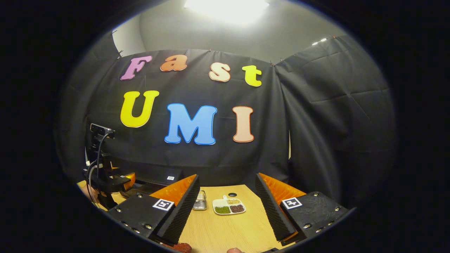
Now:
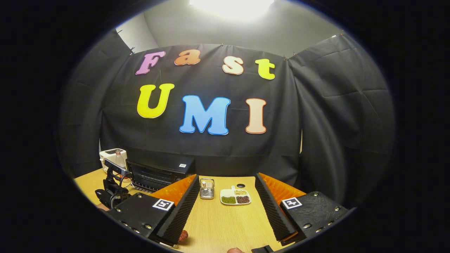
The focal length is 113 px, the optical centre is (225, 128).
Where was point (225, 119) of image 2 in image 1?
[211, 128]
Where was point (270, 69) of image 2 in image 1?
[257, 75]
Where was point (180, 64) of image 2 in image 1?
[166, 70]
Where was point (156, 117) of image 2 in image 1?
[140, 127]
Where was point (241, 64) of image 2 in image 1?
[228, 70]
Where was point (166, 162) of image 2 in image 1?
[153, 174]
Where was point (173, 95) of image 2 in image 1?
[158, 103]
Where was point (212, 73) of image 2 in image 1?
[199, 80]
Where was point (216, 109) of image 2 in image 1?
[202, 118]
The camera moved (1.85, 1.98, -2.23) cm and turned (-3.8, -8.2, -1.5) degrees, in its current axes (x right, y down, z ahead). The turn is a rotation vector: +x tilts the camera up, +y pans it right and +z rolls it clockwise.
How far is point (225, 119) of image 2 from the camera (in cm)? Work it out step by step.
Match in image 1: (211, 128)
Lens distortion: small
Without the rotation = (211, 128) rotated by (3.8, 8.2, 1.5) degrees = (227, 120)
Disparity in x = 227 − 225 = 2 px, too small to triangulate
Depth ≈ 76.0 cm
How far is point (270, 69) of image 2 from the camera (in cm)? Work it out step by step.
Match in image 1: (257, 75)
Lens distortion: too large to triangulate
Depth ≈ 82.6 cm
